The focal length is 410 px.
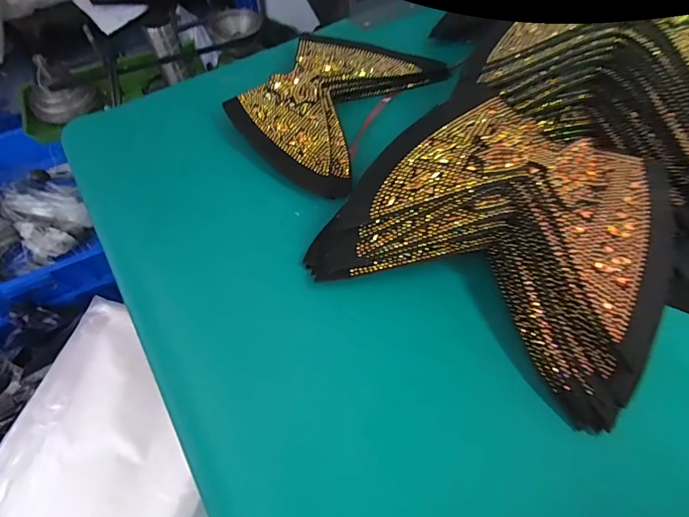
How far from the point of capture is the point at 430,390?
301mm

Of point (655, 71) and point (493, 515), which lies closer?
point (493, 515)

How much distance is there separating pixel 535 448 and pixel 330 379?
0.143 metres

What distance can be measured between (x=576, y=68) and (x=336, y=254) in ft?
0.786

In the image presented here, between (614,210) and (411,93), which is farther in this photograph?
(411,93)

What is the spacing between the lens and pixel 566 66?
324 millimetres

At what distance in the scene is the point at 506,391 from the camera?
28.7 centimetres

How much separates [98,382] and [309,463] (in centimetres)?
44.4

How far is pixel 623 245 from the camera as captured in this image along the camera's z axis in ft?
0.841

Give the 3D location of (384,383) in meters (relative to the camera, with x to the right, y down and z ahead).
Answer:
(0.029, 0.092, 0.305)

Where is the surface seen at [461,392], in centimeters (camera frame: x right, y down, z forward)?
(8.4, 9.6, 29.6)

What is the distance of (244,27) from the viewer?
0.861 meters

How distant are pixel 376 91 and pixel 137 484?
55.7cm

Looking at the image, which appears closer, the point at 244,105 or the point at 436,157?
the point at 436,157

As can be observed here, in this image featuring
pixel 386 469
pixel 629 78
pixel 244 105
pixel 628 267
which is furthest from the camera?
pixel 244 105

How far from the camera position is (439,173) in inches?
11.32

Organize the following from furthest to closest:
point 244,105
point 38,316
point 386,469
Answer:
point 38,316 > point 244,105 > point 386,469

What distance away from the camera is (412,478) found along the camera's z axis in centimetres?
28.2

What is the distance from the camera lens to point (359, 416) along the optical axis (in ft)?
0.974

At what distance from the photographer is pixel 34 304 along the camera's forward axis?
104.4cm

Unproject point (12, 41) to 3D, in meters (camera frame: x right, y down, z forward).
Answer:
(-1.148, -0.748, 1.429)

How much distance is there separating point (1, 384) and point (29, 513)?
300mm
